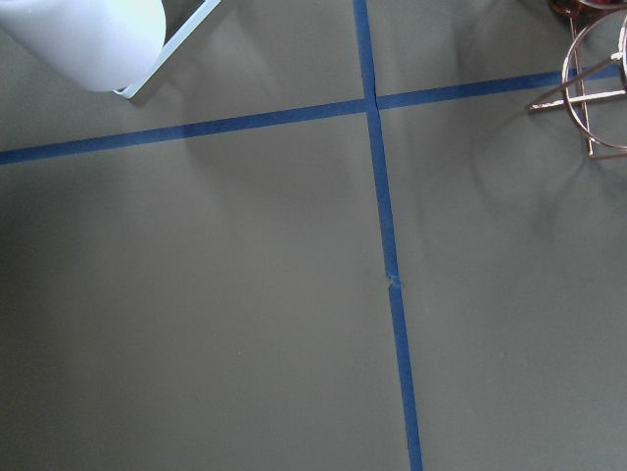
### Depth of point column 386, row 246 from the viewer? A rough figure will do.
approximately 34cm

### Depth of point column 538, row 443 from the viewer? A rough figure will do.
approximately 35cm

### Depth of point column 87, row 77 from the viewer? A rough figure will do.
approximately 24cm

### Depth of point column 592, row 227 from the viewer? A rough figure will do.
approximately 34cm

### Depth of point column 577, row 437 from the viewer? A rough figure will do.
approximately 35cm

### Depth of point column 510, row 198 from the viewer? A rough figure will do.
approximately 34cm

